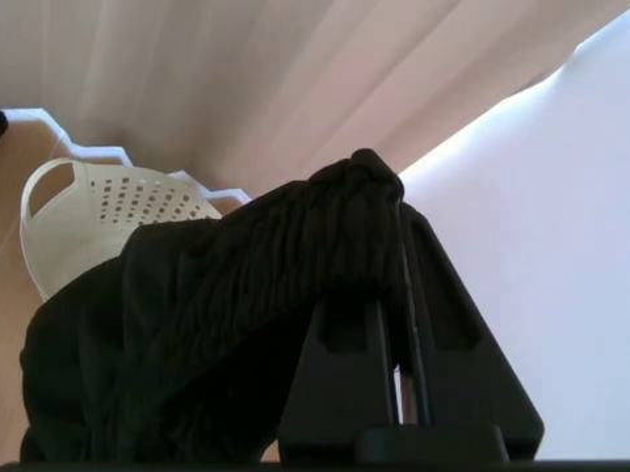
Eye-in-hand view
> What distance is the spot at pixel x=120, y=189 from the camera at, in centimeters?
That's 102.4 cm.
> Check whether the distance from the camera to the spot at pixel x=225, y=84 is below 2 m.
yes
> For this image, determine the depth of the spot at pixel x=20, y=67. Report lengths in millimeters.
Roughly 1058 mm from the viewpoint.
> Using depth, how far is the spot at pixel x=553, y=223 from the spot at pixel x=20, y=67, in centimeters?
Estimated: 122.2 cm.
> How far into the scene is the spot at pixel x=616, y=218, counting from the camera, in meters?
It's roughly 0.613 m from the lens.
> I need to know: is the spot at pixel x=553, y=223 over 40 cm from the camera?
yes
